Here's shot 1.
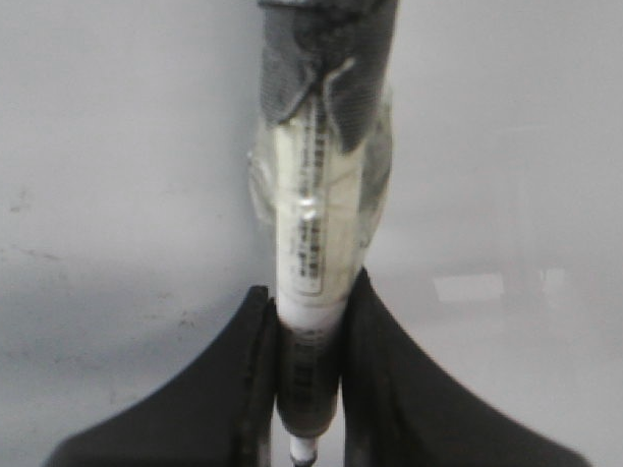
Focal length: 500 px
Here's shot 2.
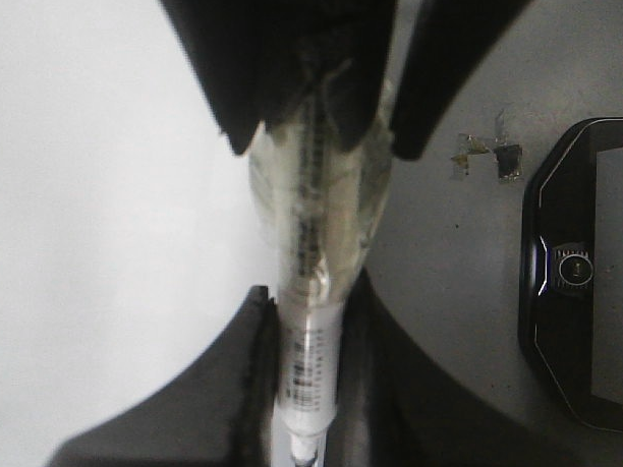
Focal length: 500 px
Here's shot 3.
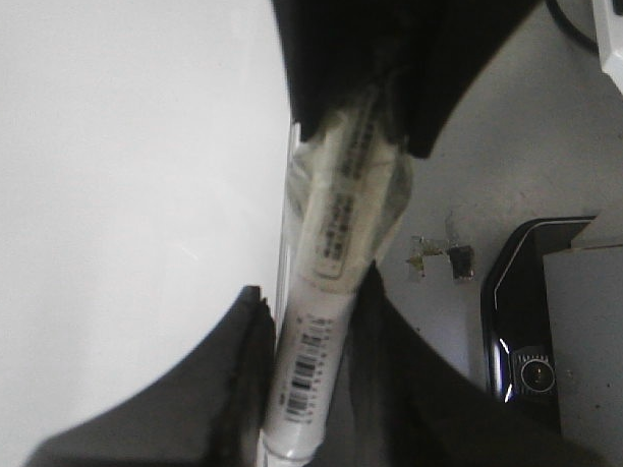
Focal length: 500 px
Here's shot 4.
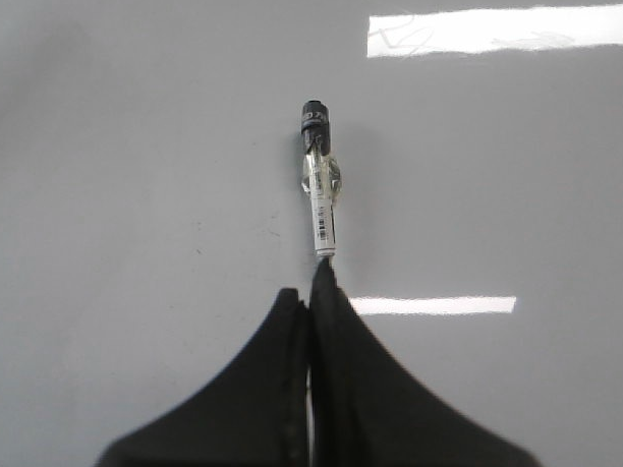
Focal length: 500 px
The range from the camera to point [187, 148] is 38.9 centimeters.
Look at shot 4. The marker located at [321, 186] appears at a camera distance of 35.7 centimeters.
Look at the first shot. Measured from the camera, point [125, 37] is 10.4 centimeters away.
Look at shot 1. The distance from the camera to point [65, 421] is 16.4 centimeters.
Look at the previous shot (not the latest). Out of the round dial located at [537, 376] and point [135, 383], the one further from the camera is the round dial located at [537, 376].
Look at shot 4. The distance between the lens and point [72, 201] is 38.1 centimeters.
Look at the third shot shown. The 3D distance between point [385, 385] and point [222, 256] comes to 28.8 centimeters.
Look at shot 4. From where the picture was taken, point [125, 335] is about 36.1 centimeters away.
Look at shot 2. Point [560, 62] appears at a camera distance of 99.0 centimeters.
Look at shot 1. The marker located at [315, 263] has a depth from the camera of 9.4 centimeters.
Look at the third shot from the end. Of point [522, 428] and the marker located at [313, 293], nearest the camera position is point [522, 428].
